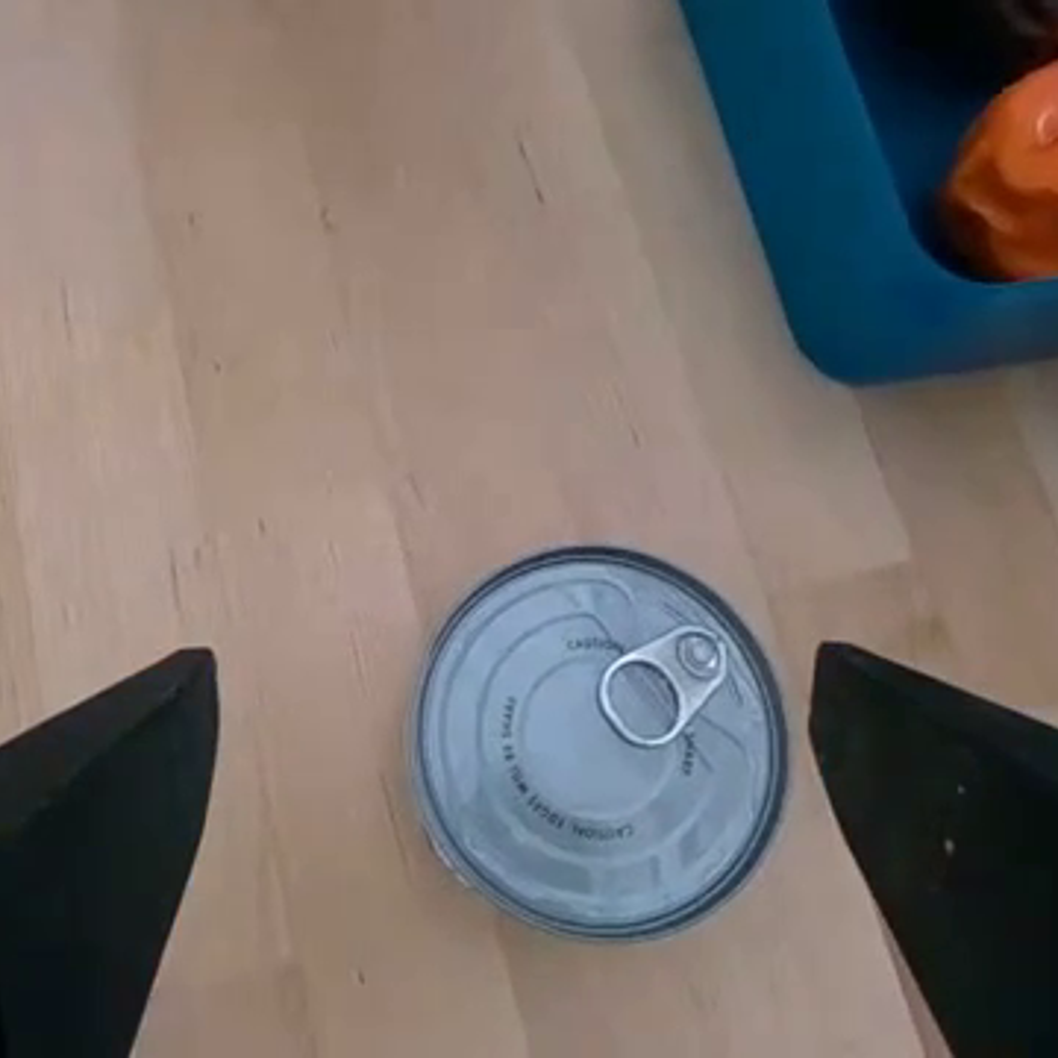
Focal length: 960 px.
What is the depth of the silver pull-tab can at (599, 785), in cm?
21.0
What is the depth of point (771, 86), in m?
0.267
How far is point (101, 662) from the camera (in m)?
0.235
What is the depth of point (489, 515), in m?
0.258
